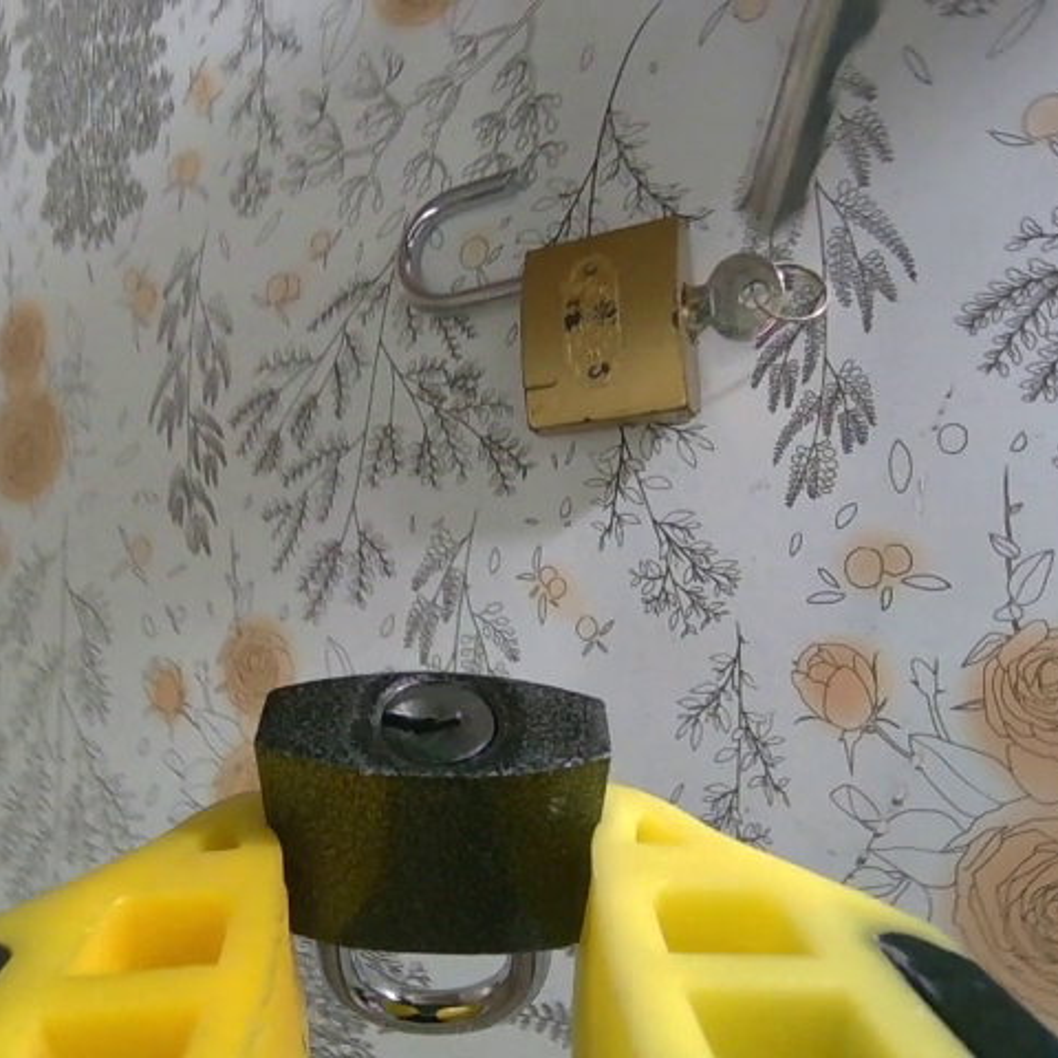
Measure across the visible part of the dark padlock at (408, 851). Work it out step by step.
True size ≈ 2.9 cm
Opposite edges: (283, 851), (589, 851)
Size in pixels = 589 - 283 = 306 px
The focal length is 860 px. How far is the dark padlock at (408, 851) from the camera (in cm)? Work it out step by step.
Depth = focal length * true size / size in pixels = 860 * 2.9 / 306 = 8.2 cm
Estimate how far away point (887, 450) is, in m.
0.185
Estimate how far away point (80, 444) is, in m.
0.312
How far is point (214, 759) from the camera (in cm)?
26.7
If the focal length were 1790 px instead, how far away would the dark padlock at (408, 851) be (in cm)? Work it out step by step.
Depth = focal length * true size / size in pixels = 1790 * 2.9 / 306 = 17.0 cm
